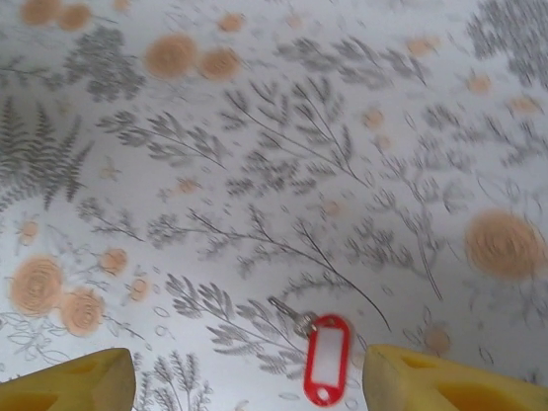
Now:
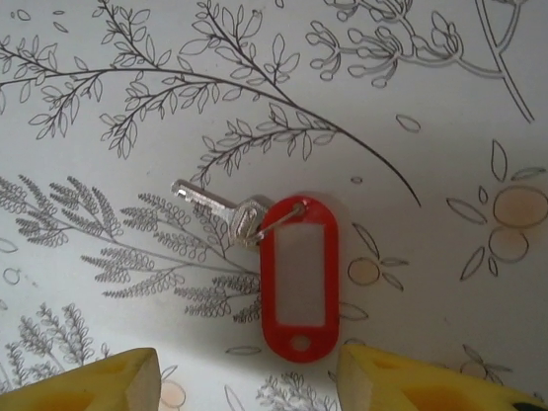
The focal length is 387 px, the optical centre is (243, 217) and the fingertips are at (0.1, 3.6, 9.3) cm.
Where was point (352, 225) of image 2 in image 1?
[356, 335]
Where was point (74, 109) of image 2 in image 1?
[224, 250]
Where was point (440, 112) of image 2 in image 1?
[402, 289]
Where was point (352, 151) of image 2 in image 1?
[360, 299]
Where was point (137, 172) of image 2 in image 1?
[250, 288]
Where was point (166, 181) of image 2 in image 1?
[264, 295]
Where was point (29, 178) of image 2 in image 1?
[188, 279]
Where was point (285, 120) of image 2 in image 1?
[330, 278]
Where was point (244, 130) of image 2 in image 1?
[309, 279]
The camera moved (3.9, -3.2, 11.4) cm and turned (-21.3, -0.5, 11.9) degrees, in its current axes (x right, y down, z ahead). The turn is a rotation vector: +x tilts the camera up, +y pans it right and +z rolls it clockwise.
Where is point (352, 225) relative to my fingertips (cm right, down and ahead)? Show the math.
Same point in image 1: (356, 335)
Lens distortion: small
With the camera's turn undone = (356, 335) rotated by (21.3, 0.5, -11.9) degrees = (363, 163)
Disparity in y = 163 − 225 = -62 px
Pixels from centre = 163 − 217 = -54 px
Depth = (focal length × move down − pixels from centre × move ahead) / disparity = (387 × (-3.2) − (-54) × 11.4) / (-62) = (-1238.4 − (-615.6)) / (-62) = -622.8 / (-62) = 10.0 cm
Right of the camera = (x − centre x) × depth / focal length = (352 − 243) × 10.0 / 387 = 2.8 cm
Down from the camera = (y − centre y) × depth / focal length = (225 − 217) × 10.0 / 387 = 0.2 cm
Offset = (right, down, depth) − fingertips = (2.8, 0.2, 10.0) − (0.1, 3.6, 9.3) = (2.7, -3.4, 0.7) cm
Would closing now pinch that exact spot? no
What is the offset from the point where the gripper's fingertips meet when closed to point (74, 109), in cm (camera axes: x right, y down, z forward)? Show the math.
Same point in image 1: (224, 250)
Lens distortion: small
With the camera's turn undone = (224, 250) rotated by (21.3, 0.5, -11.9) degrees = (219, 107)
Disparity in x = 219 − 74 = 145 px
Pixels from centre = 219 − 243 = -24 px
Depth = (focal length × move right − pixels from centre × move ahead) / disparity = (387 × 3.9 − (-24) × 11.4) / 145 = (1509.3 − (-273.6)) / 145 = 1782.9 / 145 = 12.3 cm
Right of the camera = (x − centre x) × depth / focal length = (74 − 243) × 12.3 / 387 = -5.4 cm
Down from the camera = (y − centre y) × depth / focal length = (109 − 217) × 12.3 / 387 = -3.4 cm
Offset = (right, down, depth) − fingertips = (-5.4, -3.4, 12.3) − (0.1, 3.6, 9.3) = (-5.5, -7.0, 3.0) cm
Would closing now pinch that exact spot? no
